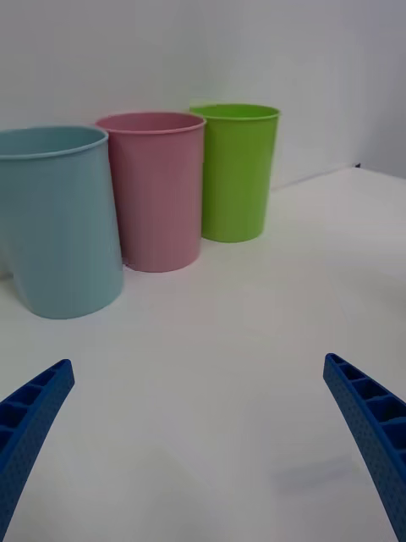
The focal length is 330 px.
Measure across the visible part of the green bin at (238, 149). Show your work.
Real size ~ 25.9 cm
Edges: (234, 104), (241, 240)
Size in pixels = sqrt((241 - 234)**2 + (240 - 104)**2) = 136 px
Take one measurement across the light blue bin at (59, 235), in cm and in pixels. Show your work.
Real size ~ 26.8 cm
Edges: (47, 127), (68, 318)
Size in pixels = sqrt((68 - 47)**2 + (318 - 127)**2) = 192 px
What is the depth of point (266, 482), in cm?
28.6
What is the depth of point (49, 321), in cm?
45.6
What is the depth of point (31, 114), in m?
0.47
